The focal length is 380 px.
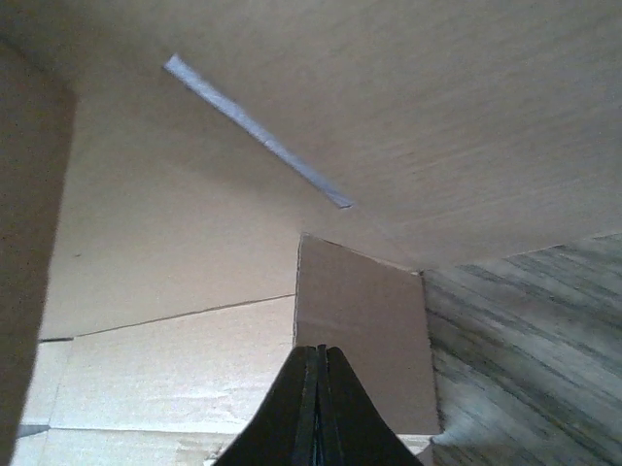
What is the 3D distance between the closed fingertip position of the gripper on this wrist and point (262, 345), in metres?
0.083

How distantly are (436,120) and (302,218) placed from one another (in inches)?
1.84

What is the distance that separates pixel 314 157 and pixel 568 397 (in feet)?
0.332

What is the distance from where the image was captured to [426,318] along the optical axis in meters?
0.140

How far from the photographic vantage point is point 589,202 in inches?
3.93

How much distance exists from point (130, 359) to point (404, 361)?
0.580ft

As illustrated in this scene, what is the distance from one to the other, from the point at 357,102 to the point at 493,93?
23 mm

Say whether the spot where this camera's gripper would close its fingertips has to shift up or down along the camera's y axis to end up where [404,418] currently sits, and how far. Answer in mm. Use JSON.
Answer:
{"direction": "down", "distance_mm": 23}

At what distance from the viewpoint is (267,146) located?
7.7 centimetres

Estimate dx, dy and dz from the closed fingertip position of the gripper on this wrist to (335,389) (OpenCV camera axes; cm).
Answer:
(0.3, -0.5, -2.4)

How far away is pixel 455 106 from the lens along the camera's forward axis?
2.64 inches

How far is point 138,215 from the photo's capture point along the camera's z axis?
0.341 ft

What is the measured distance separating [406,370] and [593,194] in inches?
2.88

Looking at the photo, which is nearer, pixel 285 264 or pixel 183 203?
pixel 183 203

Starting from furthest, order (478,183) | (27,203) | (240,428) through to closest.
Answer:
(240,428) > (478,183) > (27,203)

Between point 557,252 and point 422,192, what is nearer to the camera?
point 422,192

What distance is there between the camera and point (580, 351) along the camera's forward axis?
11.1 centimetres

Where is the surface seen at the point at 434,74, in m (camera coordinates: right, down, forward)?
(0.020, -0.026, 0.061)

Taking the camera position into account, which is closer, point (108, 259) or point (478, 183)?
point (478, 183)

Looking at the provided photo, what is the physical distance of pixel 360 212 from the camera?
4.04 inches

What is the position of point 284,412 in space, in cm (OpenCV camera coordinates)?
(-0.4, 3.0, 6.4)

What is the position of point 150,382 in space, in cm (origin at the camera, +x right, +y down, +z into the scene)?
(-8.8, 8.3, 20.9)

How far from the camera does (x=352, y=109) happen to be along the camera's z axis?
0.223ft

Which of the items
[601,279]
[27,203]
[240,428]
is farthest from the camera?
[240,428]

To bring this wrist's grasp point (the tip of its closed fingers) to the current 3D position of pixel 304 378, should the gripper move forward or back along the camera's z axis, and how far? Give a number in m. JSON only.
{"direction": "back", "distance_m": 0.019}

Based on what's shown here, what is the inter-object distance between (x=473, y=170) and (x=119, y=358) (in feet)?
0.768

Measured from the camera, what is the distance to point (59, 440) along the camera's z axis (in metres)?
0.236
